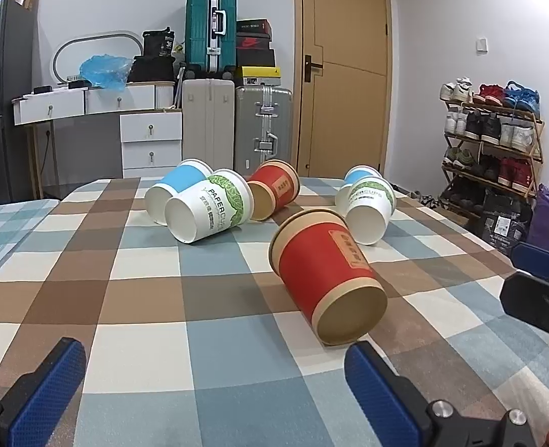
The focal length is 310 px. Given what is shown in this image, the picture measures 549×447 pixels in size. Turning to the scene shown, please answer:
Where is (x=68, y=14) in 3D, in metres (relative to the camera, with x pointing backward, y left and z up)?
(-1.474, 1.336, 1.548)

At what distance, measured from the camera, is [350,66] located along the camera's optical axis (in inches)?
93.80

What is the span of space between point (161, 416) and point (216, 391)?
35mm

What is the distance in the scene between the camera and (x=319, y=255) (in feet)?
0.69

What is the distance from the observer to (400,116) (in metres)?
2.59

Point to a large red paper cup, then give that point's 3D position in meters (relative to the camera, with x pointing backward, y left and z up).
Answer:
(329, 277), at (-0.195, -0.036, -0.034)

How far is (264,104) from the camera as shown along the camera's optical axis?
68.31 inches

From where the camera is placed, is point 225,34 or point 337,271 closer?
point 337,271

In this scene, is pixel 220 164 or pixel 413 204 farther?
pixel 220 164

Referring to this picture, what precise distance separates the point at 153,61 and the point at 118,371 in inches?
70.79

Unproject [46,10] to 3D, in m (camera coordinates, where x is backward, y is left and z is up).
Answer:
(-1.389, 1.502, 1.621)

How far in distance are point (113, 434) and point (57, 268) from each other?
0.20 metres

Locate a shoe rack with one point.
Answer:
(495, 150)

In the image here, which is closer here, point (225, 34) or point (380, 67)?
point (225, 34)

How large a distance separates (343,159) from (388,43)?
1244 millimetres

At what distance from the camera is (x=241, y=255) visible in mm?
319

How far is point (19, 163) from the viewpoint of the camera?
1435 millimetres

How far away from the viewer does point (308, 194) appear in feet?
1.91

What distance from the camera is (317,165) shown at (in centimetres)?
256.9
